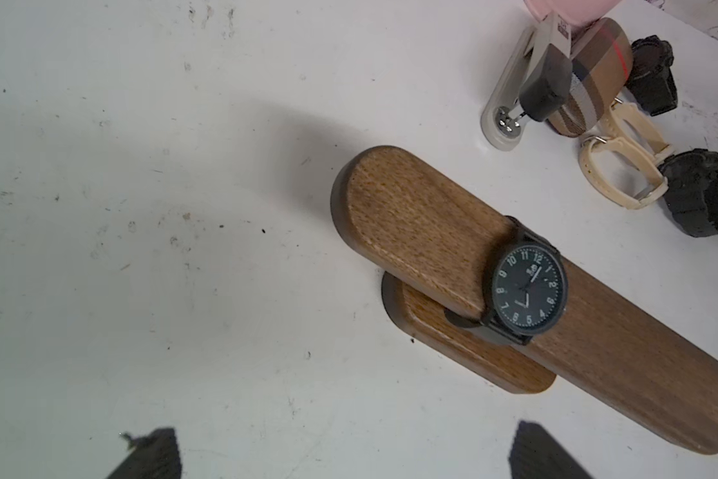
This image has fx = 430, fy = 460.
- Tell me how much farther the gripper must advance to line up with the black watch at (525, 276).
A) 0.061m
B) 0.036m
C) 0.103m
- C) 0.103m
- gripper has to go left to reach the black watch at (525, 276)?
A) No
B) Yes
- A) No
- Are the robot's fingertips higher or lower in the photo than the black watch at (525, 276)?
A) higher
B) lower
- B) lower
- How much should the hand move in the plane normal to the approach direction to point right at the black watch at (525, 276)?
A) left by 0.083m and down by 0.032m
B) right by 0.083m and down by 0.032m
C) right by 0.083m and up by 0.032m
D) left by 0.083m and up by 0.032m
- B) right by 0.083m and down by 0.032m
